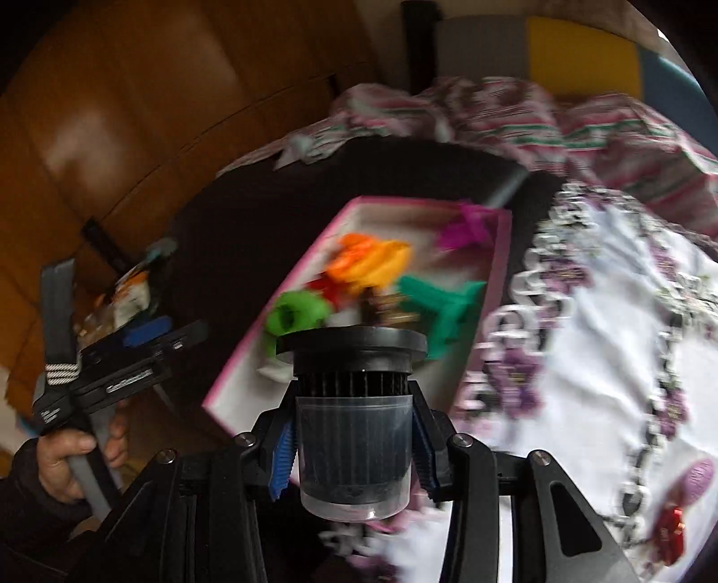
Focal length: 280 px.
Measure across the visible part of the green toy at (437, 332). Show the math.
Real size ≈ 5.3 cm
Opposite edges: (435, 359), (441, 288)
Size in the image = √((441 - 435)² + (359 - 288)²) = 71 px
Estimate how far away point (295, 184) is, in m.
0.499
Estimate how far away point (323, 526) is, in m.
0.162
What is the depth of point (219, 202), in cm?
59.7
